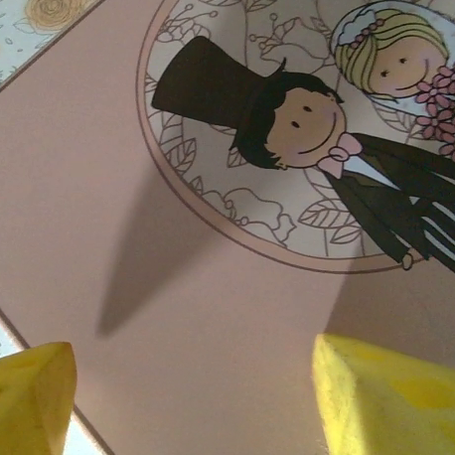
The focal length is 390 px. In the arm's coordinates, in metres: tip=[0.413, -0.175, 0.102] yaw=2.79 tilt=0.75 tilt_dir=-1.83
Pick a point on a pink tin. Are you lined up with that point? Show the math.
Pink tin: pixel (64, 227)
Where the gripper would land if it went straight down: (193, 358)
Offset right in the image: about -0.036 m
Offset up in the image: about 0.035 m
Image right, in the arm's axes = (cos(yaw), sin(yaw)) = (cos(2.79), sin(2.79)) = (-0.939, 0.344)
Image up, in the arm's axes = (-sin(yaw), cos(yaw)) = (-0.344, -0.939)
Move = offset right * image right + offset up * image up = -0.036 * (-0.939, 0.344) + 0.035 * (-0.344, -0.939) = (0.022, -0.045) m
Goal = tip + move = (0.413, -0.175) + (0.022, -0.045) = (0.435, -0.220) m
Distance to move = sqrt(0.022^2 + (-0.045)^2) = 0.050 m
Lined up (within 0.02 m)? 0.050 >= 0.02, so no
